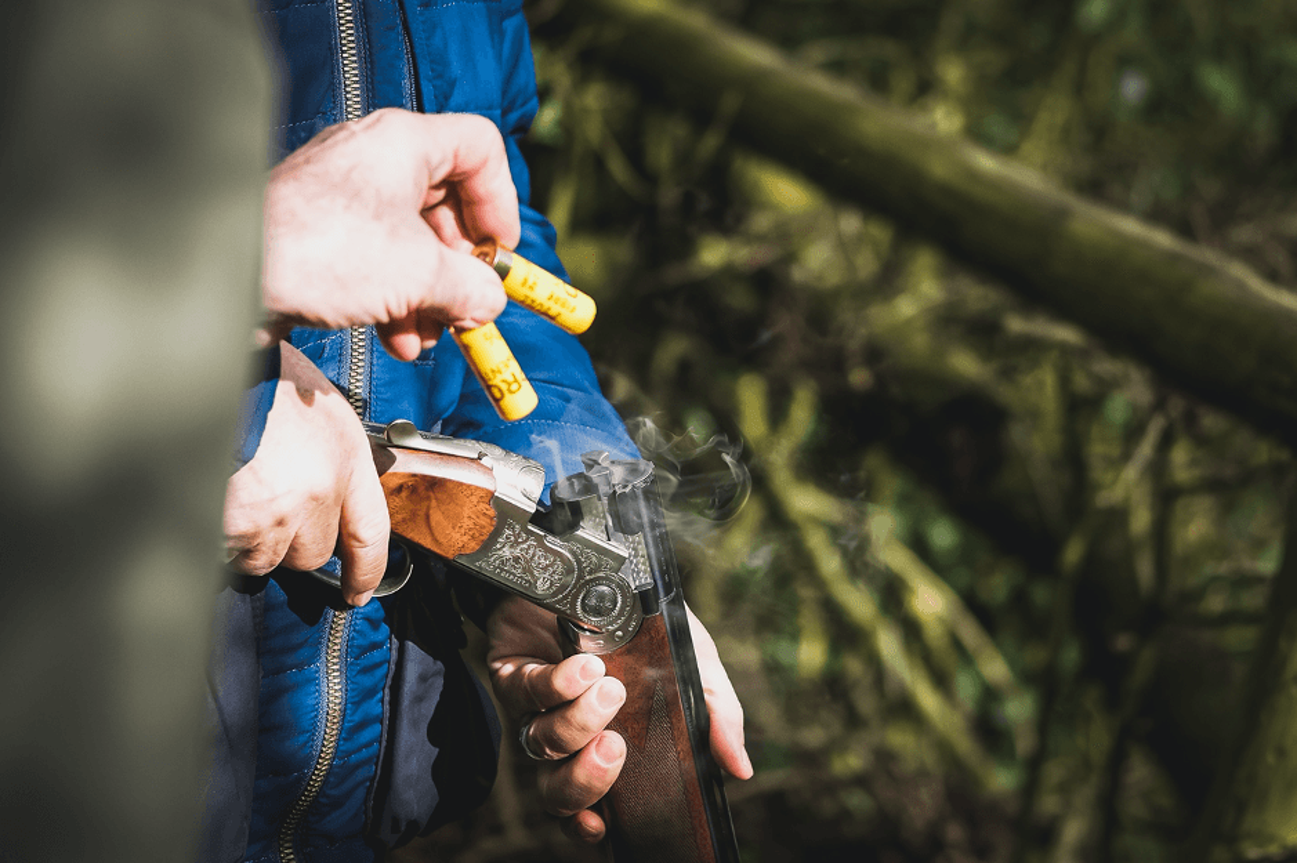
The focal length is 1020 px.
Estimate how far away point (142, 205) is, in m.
0.171
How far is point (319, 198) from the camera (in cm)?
34.2
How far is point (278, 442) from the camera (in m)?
0.366
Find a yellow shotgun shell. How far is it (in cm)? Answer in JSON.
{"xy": [539, 289], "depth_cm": 42.6}
